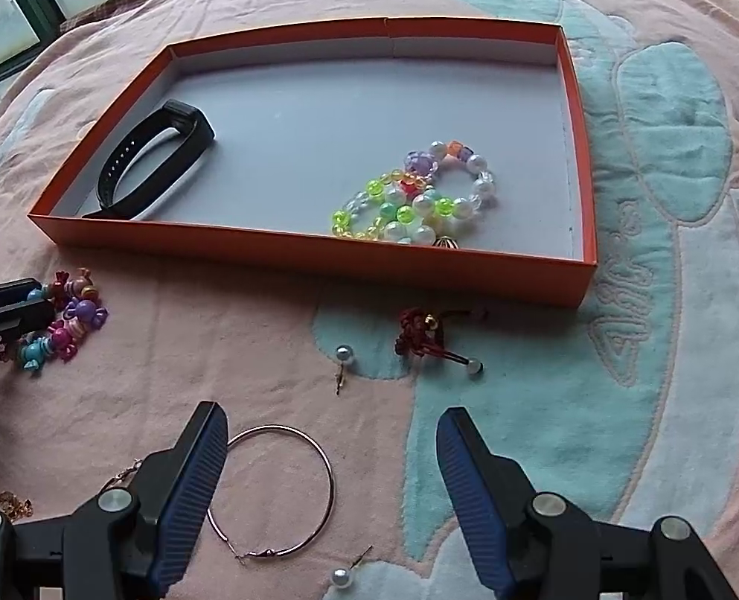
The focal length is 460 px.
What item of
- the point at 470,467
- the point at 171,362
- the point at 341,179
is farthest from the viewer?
the point at 341,179

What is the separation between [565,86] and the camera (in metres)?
0.222

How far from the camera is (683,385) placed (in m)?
0.145

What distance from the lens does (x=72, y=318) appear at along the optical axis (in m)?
0.198

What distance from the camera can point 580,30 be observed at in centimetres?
28.5

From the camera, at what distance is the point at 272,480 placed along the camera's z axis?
15.2 centimetres

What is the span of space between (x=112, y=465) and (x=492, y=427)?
0.498 feet

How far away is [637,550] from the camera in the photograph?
2.64 inches

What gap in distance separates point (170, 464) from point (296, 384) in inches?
3.51

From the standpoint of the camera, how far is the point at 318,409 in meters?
0.165

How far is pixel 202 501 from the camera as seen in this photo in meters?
0.087

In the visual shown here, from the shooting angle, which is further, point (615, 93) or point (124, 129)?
point (124, 129)

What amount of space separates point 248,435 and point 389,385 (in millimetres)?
56

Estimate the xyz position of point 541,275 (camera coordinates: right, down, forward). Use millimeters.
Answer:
(61, -8, 154)

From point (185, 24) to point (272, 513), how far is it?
476mm

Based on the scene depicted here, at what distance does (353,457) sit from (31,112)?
512mm

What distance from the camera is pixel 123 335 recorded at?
0.643 feet

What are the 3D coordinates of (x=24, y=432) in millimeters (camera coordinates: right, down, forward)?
(-170, 68, 174)

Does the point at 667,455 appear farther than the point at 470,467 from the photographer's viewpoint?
Yes

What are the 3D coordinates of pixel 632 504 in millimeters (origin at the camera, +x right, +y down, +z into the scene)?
(91, 70, 127)

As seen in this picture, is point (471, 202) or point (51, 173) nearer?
point (471, 202)

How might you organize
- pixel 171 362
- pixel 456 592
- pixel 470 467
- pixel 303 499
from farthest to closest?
pixel 171 362 → pixel 303 499 → pixel 456 592 → pixel 470 467

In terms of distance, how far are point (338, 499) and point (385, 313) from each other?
0.245 feet
